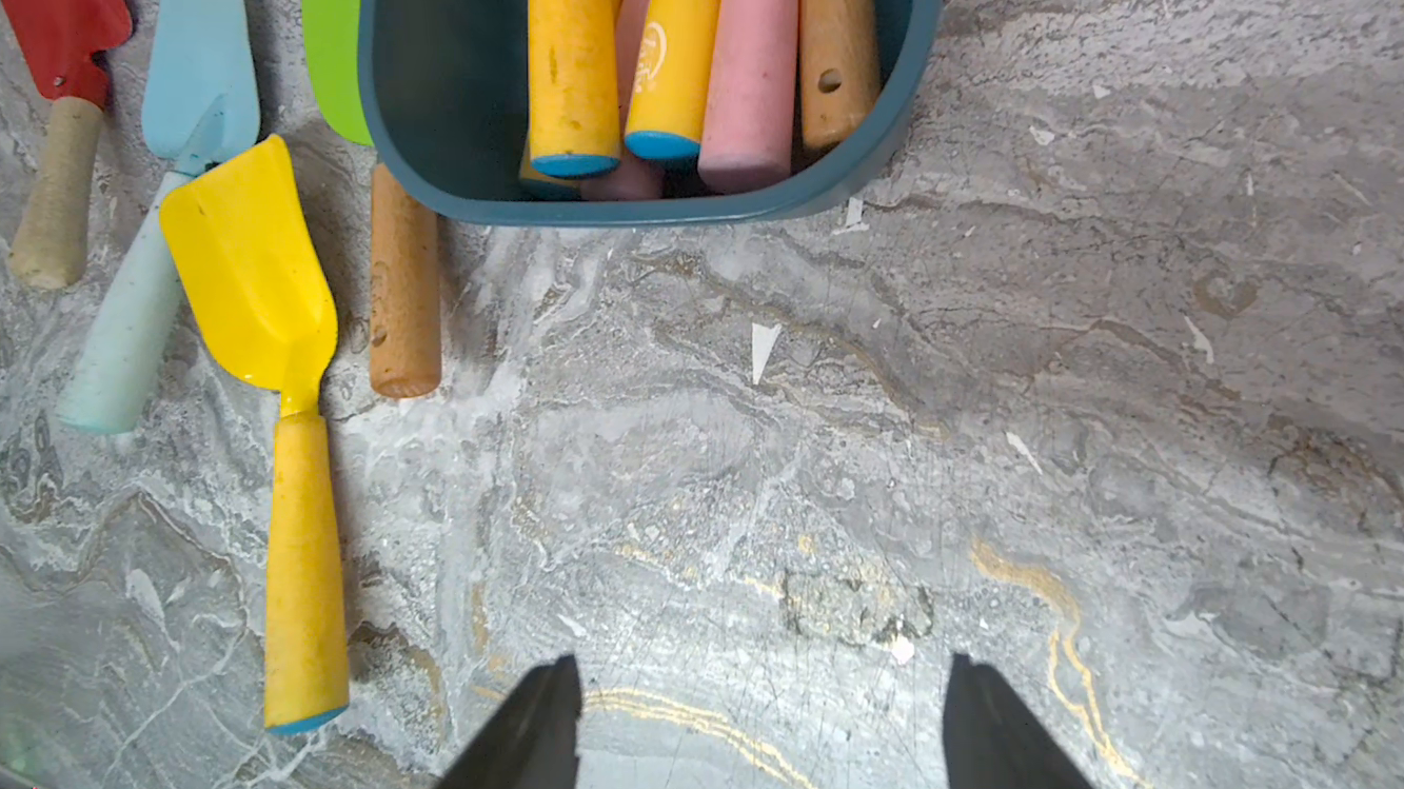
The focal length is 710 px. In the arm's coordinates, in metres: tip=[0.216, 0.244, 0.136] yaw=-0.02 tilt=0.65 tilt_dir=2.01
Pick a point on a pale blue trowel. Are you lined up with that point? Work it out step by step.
Pale blue trowel: pixel (200, 107)
Going straight down, the gripper lands at: (903, 528)
Offset right in the picture ≈ -0.299 m
Offset up in the picture ≈ 0.148 m
Picture right, in the arm's axes = (cos(yaw), sin(yaw)) = (cos(-0.02), sin(-0.02)) = (1.000, -0.020)
Picture up, in the arm's axes = (-sin(yaw), cos(yaw)) = (0.020, 1.000)
Move = offset right × picture right + offset up × picture up = -0.299 × (1.000, -0.020) + 0.148 × (0.020, 1.000) = (-0.296, 0.154) m
Target = tip + move = (0.216, 0.244) + (-0.296, 0.154) = (-0.080, 0.398) m
Length of the move = √((-0.296)² + 0.154²) = 0.334 m
Lined up (within 0.02 m)? 0.334 ≥ 0.02, so no
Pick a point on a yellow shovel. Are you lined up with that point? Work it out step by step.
Yellow shovel: pixel (235, 231)
Going straight down, the gripper lands at: (903, 528)
Offset right in the picture ≈ -0.257 m
Offset up in the picture ≈ 0.093 m
Picture right, in the arm's axes = (cos(yaw), sin(yaw)) = (cos(-0.02), sin(-0.02)) = (1.000, -0.020)
Picture up, in the arm's axes = (-sin(yaw), cos(yaw)) = (0.020, 1.000)
Move = offset right × picture right + offset up × picture up = -0.257 × (1.000, -0.020) + 0.093 × (0.020, 1.000) = (-0.255, 0.098) m
Target = tip + move = (0.216, 0.244) + (-0.255, 0.098) = (-0.039, 0.342) m
Length of the move = √((-0.255)² + 0.098²) = 0.273 m
Lined up (within 0.02 m)? 0.273 ≥ 0.02, so no
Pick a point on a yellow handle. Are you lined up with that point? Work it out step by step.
Yellow handle: pixel (305, 559)
Going straight down, the gripper lands at: (903, 528)
Offset right in the picture ≈ -0.211 m
Offset up in the picture ≈ -0.021 m
Picture right, in the arm's axes = (cos(yaw), sin(yaw)) = (cos(-0.02), sin(-0.02)) = (1.000, -0.020)
Picture up, in the arm's axes = (-sin(yaw), cos(yaw)) = (0.020, 1.000)
Move = offset right × picture right + offset up × picture up = -0.211 × (1.000, -0.020) + (-0.021) × (0.020, 1.000) = (-0.211, -0.017) m
Target = tip + move = (0.216, 0.244) + (-0.211, -0.017) = (0.005, 0.227) m
Length of the move = √((-0.211)² + (-0.017)²) = 0.212 m
Lined up (within 0.02 m)? 0.212 ≥ 0.02, so no
